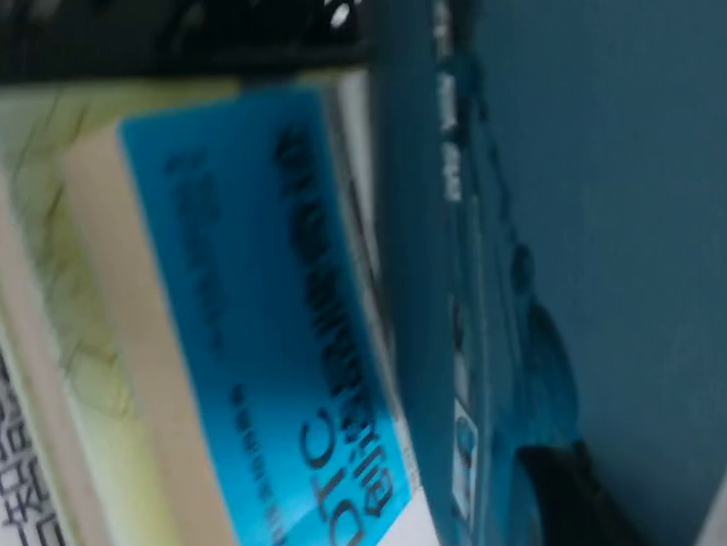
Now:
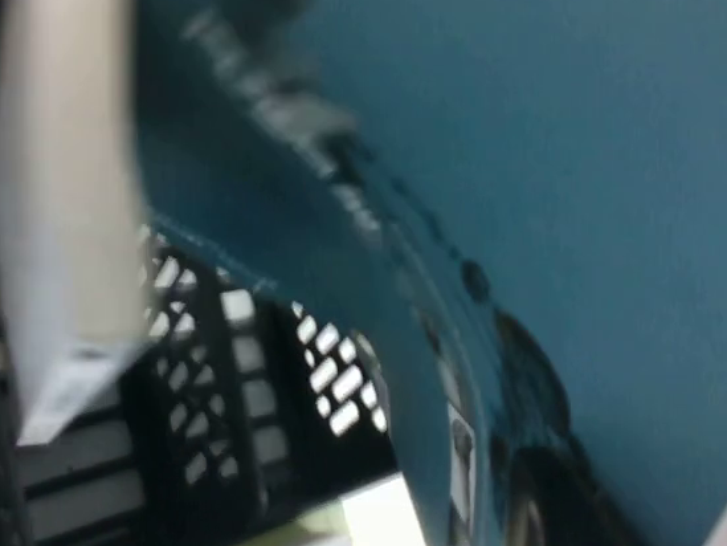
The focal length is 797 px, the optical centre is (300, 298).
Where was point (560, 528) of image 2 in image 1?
on the gripper
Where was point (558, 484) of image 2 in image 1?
on the gripper
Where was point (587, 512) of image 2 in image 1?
on the gripper
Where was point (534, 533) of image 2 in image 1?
on the gripper
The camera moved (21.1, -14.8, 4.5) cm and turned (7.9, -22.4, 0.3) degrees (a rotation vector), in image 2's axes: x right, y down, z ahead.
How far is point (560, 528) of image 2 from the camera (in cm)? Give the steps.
In image 1: it moves with the camera, so can't triangulate
Depth ≈ 8.5 cm
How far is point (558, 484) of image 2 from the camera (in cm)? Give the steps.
In image 1: it moves with the camera, so can't triangulate
Depth ≈ 9.5 cm
